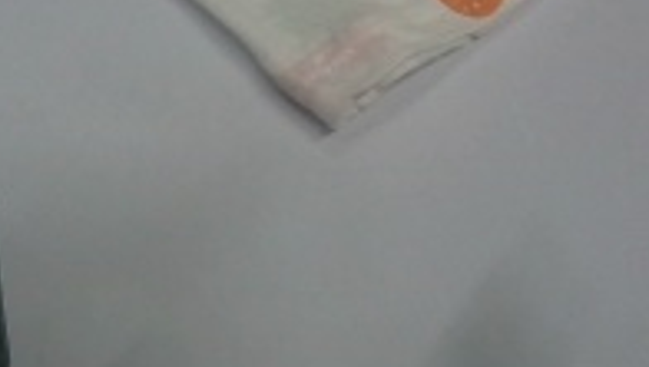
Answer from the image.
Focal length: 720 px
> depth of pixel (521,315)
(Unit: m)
about 0.141 m
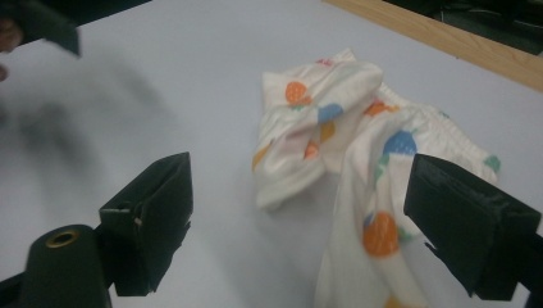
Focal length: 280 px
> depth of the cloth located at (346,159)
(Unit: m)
about 0.184 m
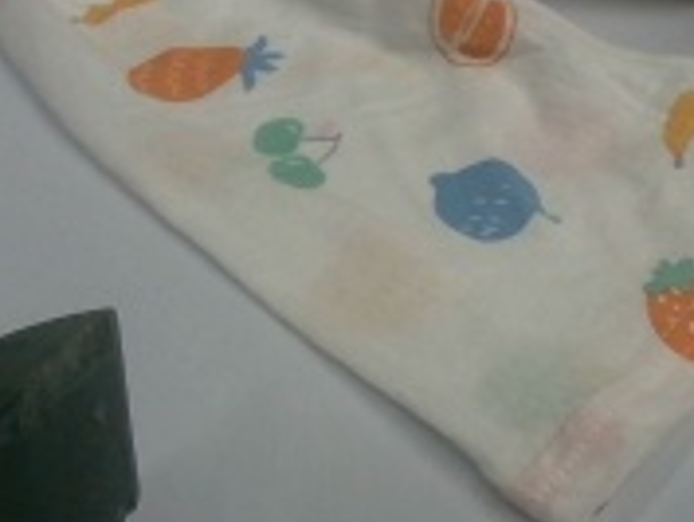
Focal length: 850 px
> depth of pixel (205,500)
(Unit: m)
about 0.160 m
